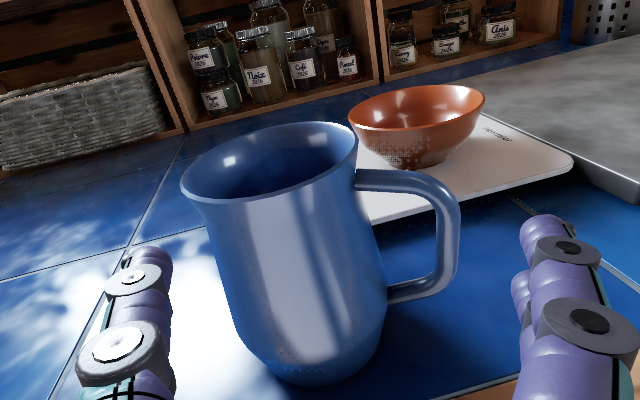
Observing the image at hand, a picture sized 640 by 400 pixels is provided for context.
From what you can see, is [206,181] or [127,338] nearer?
[127,338]

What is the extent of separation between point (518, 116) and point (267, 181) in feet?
1.001

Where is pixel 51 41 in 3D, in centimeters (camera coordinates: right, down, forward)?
(-57.3, -33.8, 76.7)

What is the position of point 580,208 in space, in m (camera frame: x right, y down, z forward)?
(0.190, 0.006, 0.262)

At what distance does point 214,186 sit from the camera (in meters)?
0.176

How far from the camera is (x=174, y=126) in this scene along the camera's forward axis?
684 millimetres

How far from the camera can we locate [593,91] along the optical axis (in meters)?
0.394

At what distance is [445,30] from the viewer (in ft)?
2.266

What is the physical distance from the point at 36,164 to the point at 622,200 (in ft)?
2.662

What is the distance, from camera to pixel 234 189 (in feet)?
0.623

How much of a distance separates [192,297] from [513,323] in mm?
211

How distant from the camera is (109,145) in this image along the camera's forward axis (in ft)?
2.105

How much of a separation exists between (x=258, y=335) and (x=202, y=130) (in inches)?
22.21

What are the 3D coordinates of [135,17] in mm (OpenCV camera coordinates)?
(-294, -291, 573)

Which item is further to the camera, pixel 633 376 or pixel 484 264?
pixel 484 264

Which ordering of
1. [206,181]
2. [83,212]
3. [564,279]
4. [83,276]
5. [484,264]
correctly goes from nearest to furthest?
1. [564,279]
2. [206,181]
3. [484,264]
4. [83,276]
5. [83,212]

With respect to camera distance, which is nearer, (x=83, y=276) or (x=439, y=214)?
(x=439, y=214)

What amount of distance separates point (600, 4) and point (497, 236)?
580mm

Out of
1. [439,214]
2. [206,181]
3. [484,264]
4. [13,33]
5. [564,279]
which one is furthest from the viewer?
[13,33]

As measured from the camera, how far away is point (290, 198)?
0.128 meters

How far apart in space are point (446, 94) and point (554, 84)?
18.3 cm

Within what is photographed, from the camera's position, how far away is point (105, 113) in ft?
1.998

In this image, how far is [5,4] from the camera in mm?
558
